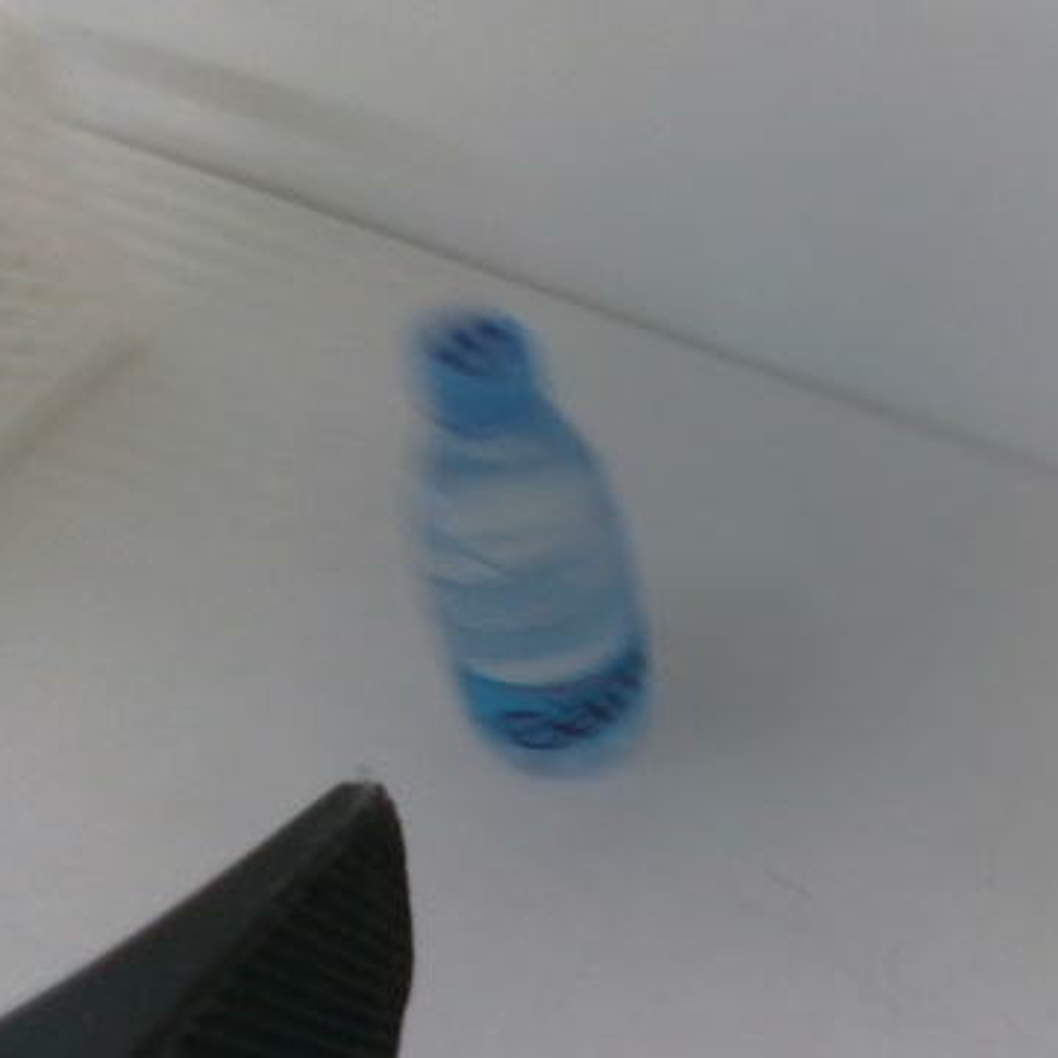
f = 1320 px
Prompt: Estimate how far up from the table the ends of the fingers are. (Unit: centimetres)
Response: approximately 28.4 centimetres

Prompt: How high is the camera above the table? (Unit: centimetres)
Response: approximately 39.4 centimetres

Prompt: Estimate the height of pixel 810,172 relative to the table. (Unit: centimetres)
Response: approximately 11.0 centimetres

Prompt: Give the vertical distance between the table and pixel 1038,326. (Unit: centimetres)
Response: approximately 7.4 centimetres

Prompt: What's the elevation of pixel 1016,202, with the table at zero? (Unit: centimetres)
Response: approximately 12.3 centimetres

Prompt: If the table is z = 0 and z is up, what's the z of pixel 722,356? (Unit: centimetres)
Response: approximately 0.0 centimetres

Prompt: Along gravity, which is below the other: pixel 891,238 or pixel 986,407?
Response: pixel 986,407

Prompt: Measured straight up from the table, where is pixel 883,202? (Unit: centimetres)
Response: approximately 10.7 centimetres

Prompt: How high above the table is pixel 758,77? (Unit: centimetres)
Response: approximately 14.4 centimetres

